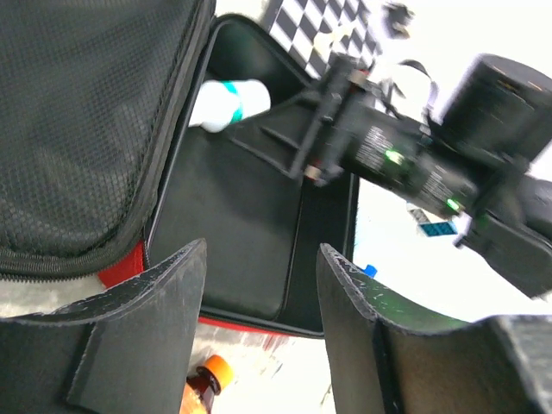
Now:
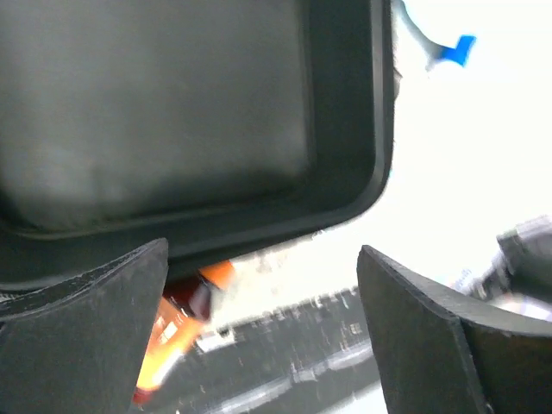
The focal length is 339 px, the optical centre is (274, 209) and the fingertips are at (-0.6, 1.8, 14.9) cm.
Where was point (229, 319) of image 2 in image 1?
out of view
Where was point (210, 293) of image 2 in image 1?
[213, 397]
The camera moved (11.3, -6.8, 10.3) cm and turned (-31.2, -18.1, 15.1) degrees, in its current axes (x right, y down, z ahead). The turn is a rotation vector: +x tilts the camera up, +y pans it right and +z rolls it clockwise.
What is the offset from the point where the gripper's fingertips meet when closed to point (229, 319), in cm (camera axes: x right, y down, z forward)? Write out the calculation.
Same point in image 1: out of view, so can't triangulate
Estimated depth ≈ 26.5 cm
Right of the camera = (x - centre x) × depth / focal length = (229 - 274) × 26.5 / 339 = -3.5 cm
Down from the camera = (y - centre y) × depth / focal length = (319 - 209) × 26.5 / 339 = 8.6 cm
From the fingertips = (right, down, depth) - fingertips = (-3.5, 8.6, 26.5) - (-0.6, 1.8, 14.9) = (-2.9, 6.8, 11.6) cm
Between the fingers? no
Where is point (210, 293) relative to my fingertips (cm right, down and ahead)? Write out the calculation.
Same point in image 1: (213, 397)
Lens distortion: small
With the camera's turn undone = (213, 397) rotated by (31.2, 18.1, -15.1) degrees = (345, 192)
Shift in x = 345 - 210 = 135 px
Pixels from centre = 345 - 274 = 71 px
Depth = (focal length × move right - pixels from centre × move ahead) / shift = (339 × 11.3 - 71 × 10.3) / 135 = (3830.7 - 731.3) / 135 = 3099.4 / 135 = 23.0 cm
Right of the camera = (x - centre x) × depth / focal length = (210 - 274) × 23.0 / 339 = -4.3 cm
Down from the camera = (y - centre y) × depth / focal length = (293 - 209) × 23.0 / 339 = 5.7 cm
From the fingertips = (right, down, depth) - fingertips = (-4.3, 5.7, 23.0) - (-0.6, 1.8, 14.9) = (-3.7, 3.9, 8.1) cm
Between the fingers? no
